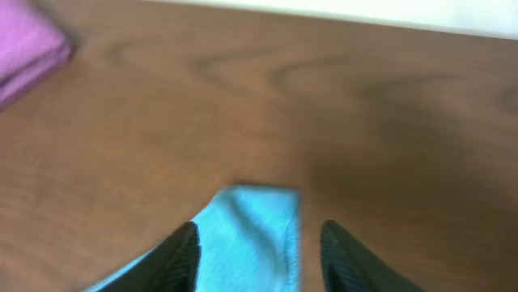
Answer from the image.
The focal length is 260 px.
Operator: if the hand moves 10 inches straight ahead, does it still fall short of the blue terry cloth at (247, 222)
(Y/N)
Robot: N.
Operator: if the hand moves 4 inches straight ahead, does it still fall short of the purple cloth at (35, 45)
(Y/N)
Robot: Y.
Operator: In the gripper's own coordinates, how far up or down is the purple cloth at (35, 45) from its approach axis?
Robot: For the arm to point straight at the purple cloth at (35, 45), its up/down shift in the gripper frame is 2.0 inches up.
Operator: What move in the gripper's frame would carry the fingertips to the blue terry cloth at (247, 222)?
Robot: Shift 0.4 inches left, 3.4 inches down and 4.3 inches forward.
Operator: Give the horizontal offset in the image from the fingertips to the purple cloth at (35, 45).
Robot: Roughly 9.8 inches left.
